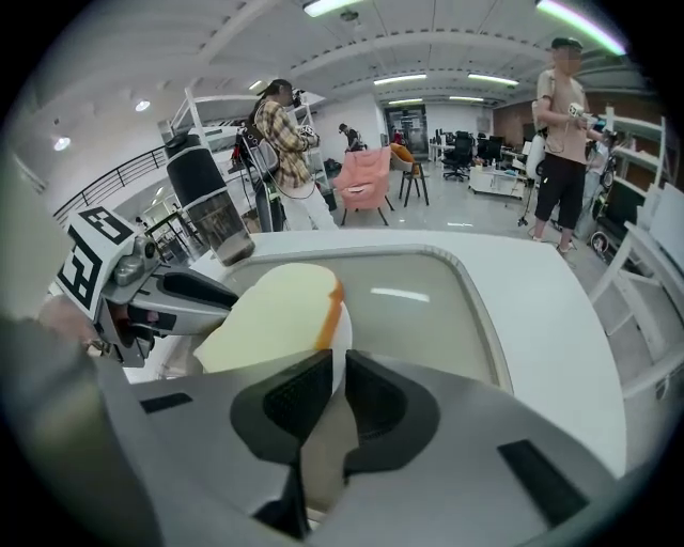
bread position in the image = (271, 315)
